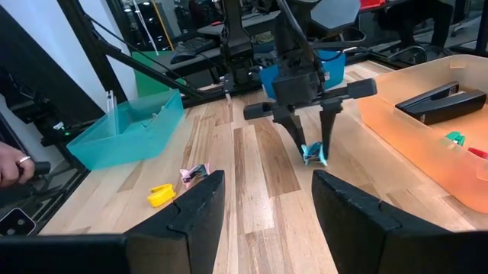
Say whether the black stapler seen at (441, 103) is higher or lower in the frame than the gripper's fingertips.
higher
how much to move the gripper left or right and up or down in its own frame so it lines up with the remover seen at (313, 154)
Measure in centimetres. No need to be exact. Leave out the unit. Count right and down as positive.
(8, 10)
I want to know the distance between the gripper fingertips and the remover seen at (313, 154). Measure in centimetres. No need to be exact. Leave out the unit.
27
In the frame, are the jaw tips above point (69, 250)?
yes
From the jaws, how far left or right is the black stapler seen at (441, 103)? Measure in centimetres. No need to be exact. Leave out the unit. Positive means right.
28
